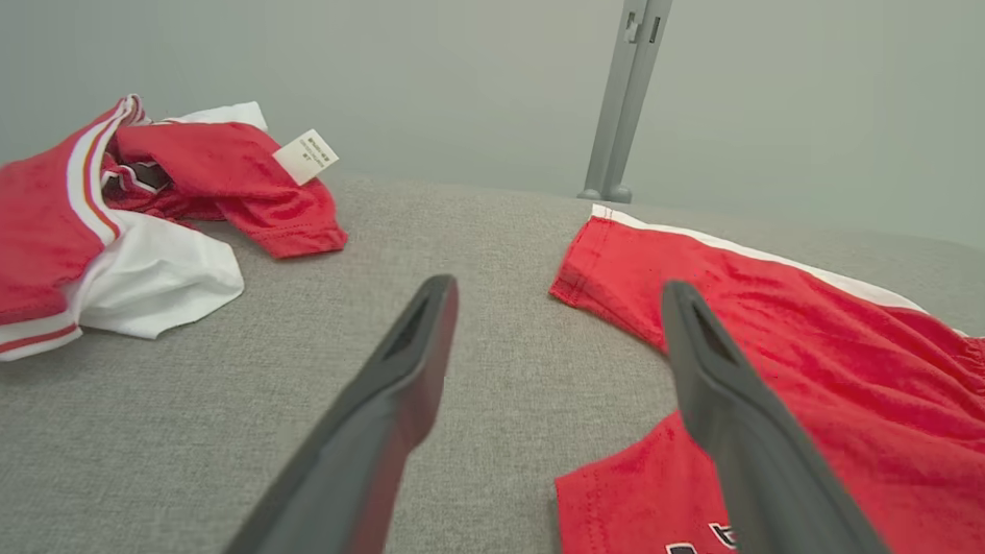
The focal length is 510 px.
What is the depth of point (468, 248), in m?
0.343
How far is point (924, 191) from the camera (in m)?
0.902
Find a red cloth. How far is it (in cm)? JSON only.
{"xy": [207, 161], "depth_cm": 29.3}
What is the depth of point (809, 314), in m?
0.318
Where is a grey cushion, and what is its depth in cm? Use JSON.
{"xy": [78, 463], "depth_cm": 18.0}
